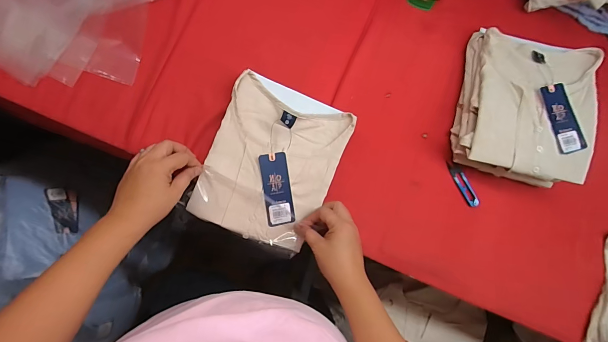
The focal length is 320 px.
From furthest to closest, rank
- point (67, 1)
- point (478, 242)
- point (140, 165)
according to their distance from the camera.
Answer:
point (478, 242), point (67, 1), point (140, 165)

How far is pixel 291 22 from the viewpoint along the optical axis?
60.2 centimetres

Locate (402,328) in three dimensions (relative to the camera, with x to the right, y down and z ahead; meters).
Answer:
(0.248, 0.395, 0.793)

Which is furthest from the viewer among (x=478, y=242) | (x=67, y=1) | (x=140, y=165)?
(x=478, y=242)

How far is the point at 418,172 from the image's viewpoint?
2.022 feet

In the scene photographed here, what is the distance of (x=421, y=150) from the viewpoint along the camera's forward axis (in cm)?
61.0

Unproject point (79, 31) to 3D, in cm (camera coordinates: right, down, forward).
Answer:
(-36.7, -22.7, 51.7)

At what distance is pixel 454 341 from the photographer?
2.649 ft

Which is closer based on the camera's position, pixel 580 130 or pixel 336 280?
pixel 336 280

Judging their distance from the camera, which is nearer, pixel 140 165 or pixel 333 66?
pixel 140 165

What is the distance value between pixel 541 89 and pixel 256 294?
0.586 m

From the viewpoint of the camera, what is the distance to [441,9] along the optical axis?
619 mm

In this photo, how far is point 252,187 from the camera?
520 millimetres

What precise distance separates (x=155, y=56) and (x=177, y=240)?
79.6 centimetres

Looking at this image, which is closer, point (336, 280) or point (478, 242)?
point (336, 280)

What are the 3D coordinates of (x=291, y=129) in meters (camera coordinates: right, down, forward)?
(-0.021, -0.070, 0.532)

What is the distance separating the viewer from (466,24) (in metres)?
0.619

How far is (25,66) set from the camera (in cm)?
50.8

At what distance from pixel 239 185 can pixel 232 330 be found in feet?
0.816

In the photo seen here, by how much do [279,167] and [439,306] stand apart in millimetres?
593

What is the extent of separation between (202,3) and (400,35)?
14.53 inches

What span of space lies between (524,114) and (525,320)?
426 millimetres

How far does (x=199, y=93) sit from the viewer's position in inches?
21.53
